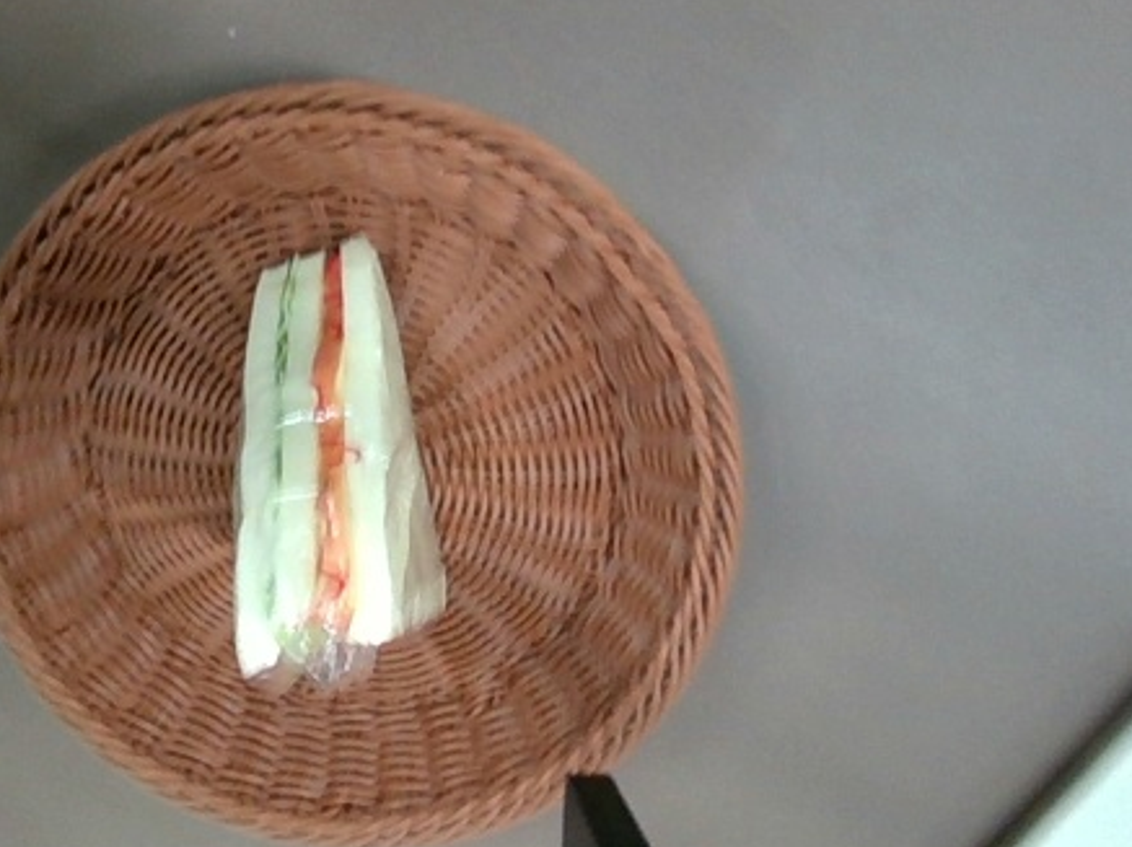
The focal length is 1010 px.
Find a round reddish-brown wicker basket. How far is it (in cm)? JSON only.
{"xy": [73, 617], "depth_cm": 41.1}
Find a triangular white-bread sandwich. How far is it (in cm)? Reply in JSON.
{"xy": [327, 467], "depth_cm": 32.2}
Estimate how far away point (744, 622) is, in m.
0.422
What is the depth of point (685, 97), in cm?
37.4
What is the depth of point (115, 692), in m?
0.412
